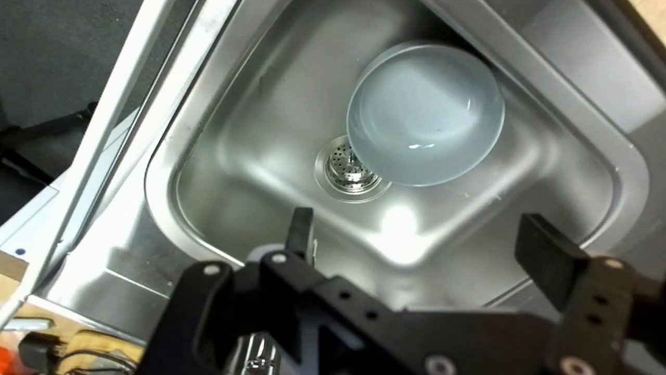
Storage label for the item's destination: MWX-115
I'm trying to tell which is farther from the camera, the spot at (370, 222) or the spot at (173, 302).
The spot at (370, 222) is further away.
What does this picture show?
A pale, glossy bowl sits in a stainless steel sink beside the drain, with dark gripper parts at the bottom of the view.
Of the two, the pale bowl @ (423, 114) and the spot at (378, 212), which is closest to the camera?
The pale bowl @ (423, 114) is closest.
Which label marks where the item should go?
The item should go to MWX-115.
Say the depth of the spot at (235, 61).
About 33.0 cm.
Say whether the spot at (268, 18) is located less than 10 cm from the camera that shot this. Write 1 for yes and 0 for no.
0
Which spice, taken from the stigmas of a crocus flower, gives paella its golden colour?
Saffron
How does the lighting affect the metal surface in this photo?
It makes a bright, glaring reflection on the shiny metal.
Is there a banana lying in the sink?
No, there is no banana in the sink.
